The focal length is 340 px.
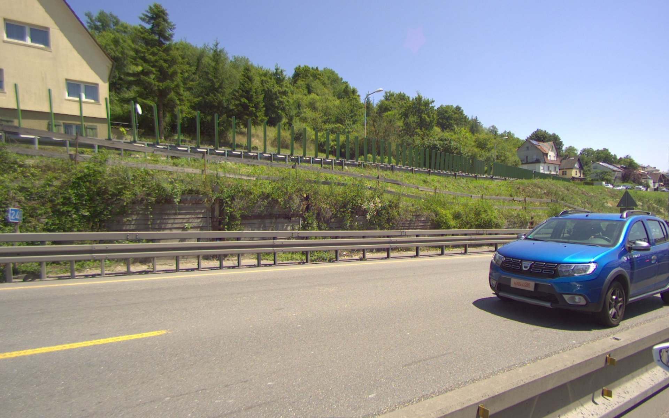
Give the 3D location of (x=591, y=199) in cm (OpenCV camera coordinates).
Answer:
(2694, -124, 3634)

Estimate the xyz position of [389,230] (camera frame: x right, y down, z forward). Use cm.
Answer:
(175, 61, 1151)

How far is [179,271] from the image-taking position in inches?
311

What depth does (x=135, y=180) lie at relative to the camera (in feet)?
29.7

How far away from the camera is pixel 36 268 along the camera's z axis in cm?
710

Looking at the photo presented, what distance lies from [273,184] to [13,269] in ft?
20.9

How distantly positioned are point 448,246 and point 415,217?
2.15 meters

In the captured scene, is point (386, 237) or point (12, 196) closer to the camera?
point (12, 196)

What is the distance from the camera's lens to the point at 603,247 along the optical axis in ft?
17.4

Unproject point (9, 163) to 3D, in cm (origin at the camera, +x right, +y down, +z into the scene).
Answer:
(-744, -105, 780)

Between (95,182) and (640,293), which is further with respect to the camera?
(95,182)

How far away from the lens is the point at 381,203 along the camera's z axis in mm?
13191

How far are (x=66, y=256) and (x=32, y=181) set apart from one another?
7.72 ft

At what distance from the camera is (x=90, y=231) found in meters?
7.35

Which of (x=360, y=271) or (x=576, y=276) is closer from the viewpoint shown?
(x=576, y=276)

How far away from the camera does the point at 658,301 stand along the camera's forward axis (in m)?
6.03

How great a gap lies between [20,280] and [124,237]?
1863 millimetres

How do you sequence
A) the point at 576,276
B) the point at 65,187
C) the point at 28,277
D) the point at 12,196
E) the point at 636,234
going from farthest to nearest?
the point at 65,187, the point at 12,196, the point at 28,277, the point at 636,234, the point at 576,276

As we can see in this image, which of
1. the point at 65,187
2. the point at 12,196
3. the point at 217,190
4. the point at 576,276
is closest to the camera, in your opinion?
the point at 576,276

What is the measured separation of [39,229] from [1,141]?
208 cm

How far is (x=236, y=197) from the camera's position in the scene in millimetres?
10237

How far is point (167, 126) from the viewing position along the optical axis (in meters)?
35.6

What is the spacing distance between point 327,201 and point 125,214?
20.1ft
